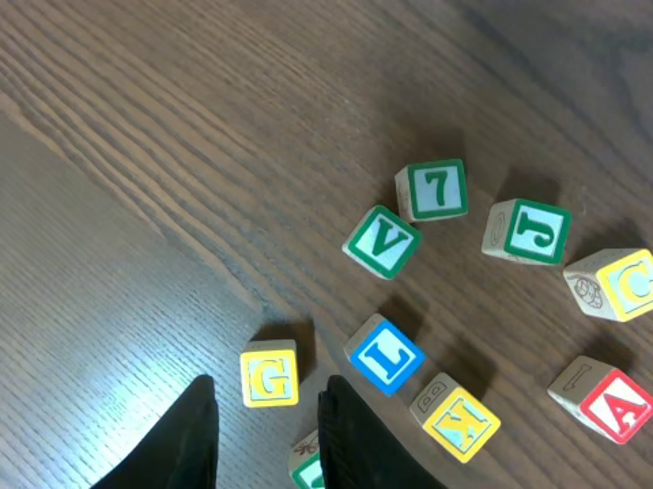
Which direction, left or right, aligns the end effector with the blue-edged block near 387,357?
right
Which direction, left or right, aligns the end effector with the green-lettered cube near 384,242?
right
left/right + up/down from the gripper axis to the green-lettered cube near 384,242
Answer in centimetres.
6.5 right, 3.1 down
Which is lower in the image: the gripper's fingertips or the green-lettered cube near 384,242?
the gripper's fingertips
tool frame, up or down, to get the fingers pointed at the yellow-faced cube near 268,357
down
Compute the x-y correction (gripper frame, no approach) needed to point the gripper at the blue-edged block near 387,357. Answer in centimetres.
6.6 right, 8.5 down
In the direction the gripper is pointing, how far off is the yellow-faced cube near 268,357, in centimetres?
11.8
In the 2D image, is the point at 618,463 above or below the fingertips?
below
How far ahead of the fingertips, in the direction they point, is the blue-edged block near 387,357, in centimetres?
11.4
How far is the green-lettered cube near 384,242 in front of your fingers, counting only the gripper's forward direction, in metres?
0.143
